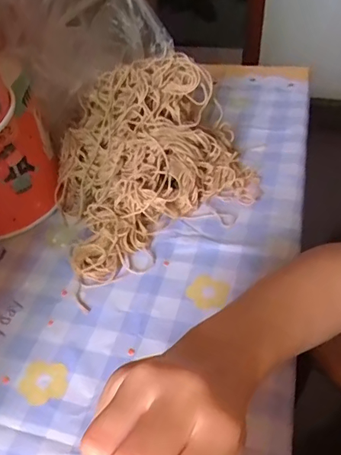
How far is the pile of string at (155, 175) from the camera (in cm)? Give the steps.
Edges: (72, 264), (258, 175)
Actual size: about 20.6 cm
Size in the image = sqrt((258 - 72)^2 + (264 - 175)^2) = 206 px
Focal length: about 460 px
Distance from the camera = focal length * actual size / size in the image = 460 * 20.6 / 206 = 46.0 cm
